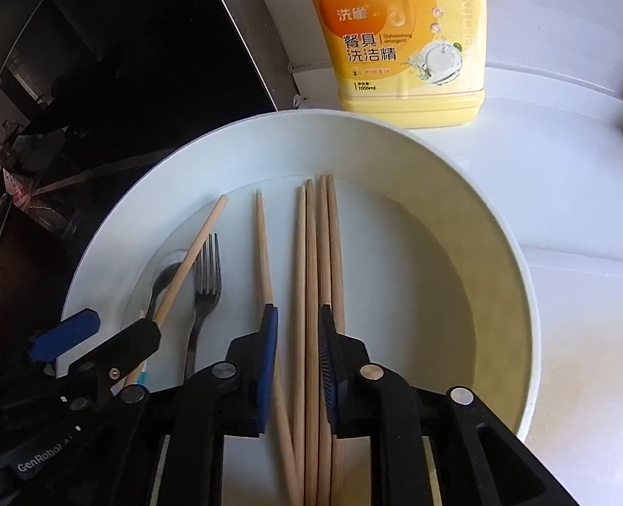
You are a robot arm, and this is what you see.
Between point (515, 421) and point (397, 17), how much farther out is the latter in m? 0.073 meters
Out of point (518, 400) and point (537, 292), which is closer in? point (518, 400)
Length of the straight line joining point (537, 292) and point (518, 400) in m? 0.101 meters
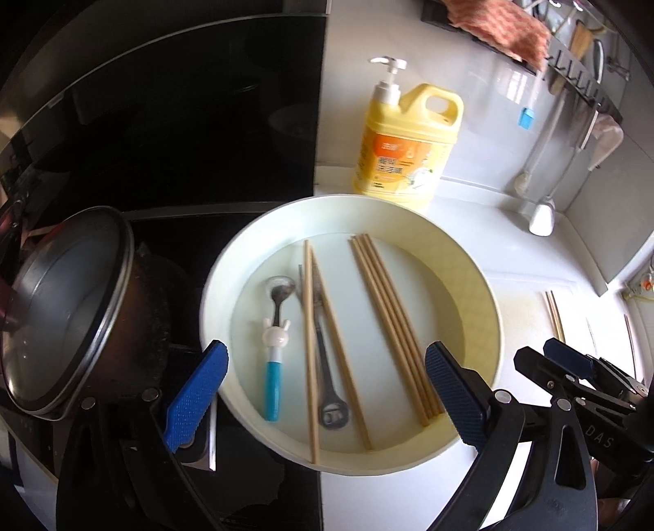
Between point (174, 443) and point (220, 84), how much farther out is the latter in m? 0.163 meters
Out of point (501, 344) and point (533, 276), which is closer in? point (501, 344)
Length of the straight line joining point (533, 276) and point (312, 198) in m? 0.409 meters
